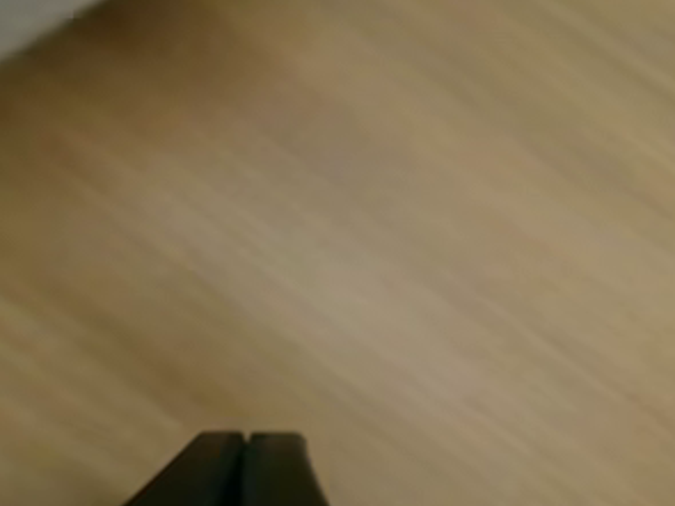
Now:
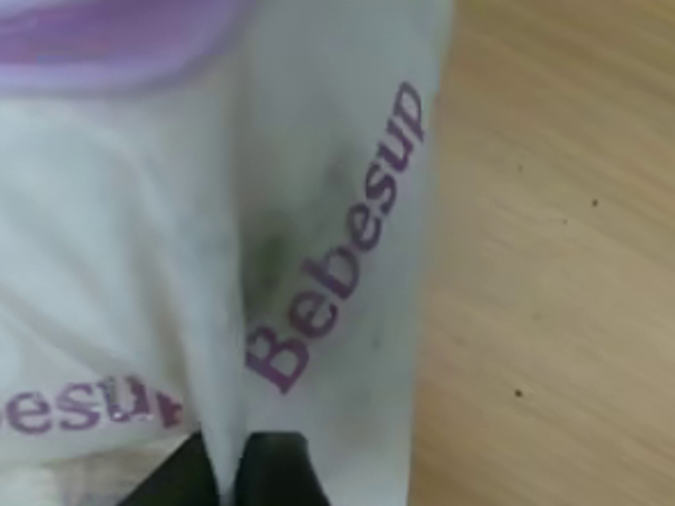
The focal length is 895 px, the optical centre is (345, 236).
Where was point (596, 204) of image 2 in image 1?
[526, 128]
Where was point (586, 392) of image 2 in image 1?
[502, 287]
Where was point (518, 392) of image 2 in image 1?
[437, 277]
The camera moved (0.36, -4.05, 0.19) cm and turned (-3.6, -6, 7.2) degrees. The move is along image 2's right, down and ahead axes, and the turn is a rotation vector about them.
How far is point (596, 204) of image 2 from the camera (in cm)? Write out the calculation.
Same point in image 1: (526, 128)
Lens distortion: small
Corrected for the turn = (526, 128) rotated by (3.6, 6, -7.2) degrees = (609, 38)
Disparity in y = 38 - 204 = -166 px
Pixels from centre = 38 - 236 = -198 px
Depth = (focal length * move down - pixels from centre * move ahead) / disparity = (895 * (-4.05) - (-198) * 0.19) / (-166) = (-3624.75 - (-37.62)) / (-166) = -3587.13 / (-166) = 21.6 cm
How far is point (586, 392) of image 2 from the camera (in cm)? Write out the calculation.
Same point in image 1: (502, 287)
Lens distortion: small
Corrected for the turn = (502, 287) rotated by (3.6, 6, -7.2) degrees = (602, 205)
Disparity in y = 205 - 392 = -187 px
Pixels from centre = 205 - 236 = -31 px
Depth = (focal length * move down - pixels from centre * move ahead) / disparity = (895 * (-4.05) - (-31) * 0.19) / (-187) = (-3624.75 - (-5.89)) / (-187) = -3618.86 / (-187) = 19.4 cm
